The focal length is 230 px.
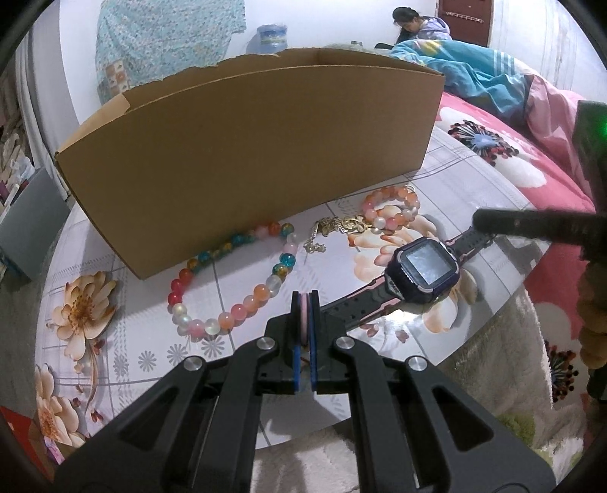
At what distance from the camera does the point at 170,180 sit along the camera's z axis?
0.356 feet

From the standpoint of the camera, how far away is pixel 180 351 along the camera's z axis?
0.115 meters

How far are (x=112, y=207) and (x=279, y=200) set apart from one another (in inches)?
4.46

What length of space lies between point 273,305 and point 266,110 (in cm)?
11.2

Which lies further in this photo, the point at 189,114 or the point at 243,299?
the point at 243,299

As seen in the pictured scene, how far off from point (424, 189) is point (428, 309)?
5.17 inches

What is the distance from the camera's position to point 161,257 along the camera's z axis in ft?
0.465

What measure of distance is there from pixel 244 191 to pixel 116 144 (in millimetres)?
85

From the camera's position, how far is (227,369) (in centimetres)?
6.3

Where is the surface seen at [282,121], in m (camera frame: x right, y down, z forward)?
(-0.013, -0.068, 0.118)

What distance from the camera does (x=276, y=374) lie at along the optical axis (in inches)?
2.66

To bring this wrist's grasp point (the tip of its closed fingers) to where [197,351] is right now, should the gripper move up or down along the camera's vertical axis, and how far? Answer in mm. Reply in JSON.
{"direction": "down", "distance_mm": 30}

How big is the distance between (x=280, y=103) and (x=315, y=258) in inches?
3.98

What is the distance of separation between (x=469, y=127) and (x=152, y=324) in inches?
18.40

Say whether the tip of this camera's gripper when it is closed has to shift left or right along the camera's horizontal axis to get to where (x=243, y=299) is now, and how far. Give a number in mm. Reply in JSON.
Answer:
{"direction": "left", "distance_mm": 38}

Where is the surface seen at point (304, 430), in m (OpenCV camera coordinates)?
(0.000, 0.096, 0.090)

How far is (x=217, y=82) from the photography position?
0.085m

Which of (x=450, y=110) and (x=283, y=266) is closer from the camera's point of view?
(x=283, y=266)

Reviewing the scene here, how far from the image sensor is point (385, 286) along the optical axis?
133mm

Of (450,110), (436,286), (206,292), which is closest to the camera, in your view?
(436,286)

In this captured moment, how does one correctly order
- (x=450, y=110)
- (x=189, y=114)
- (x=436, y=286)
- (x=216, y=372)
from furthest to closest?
(x=450, y=110)
(x=436, y=286)
(x=189, y=114)
(x=216, y=372)

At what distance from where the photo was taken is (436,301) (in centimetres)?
13.4

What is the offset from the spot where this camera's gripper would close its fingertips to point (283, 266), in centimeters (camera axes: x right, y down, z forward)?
(-1.4, -1.9, 1.9)

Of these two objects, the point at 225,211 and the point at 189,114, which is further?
the point at 225,211

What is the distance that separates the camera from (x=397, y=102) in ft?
0.479

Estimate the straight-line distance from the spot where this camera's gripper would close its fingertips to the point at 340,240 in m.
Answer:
0.058

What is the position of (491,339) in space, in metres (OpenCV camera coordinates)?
(0.131, 0.069, 0.113)
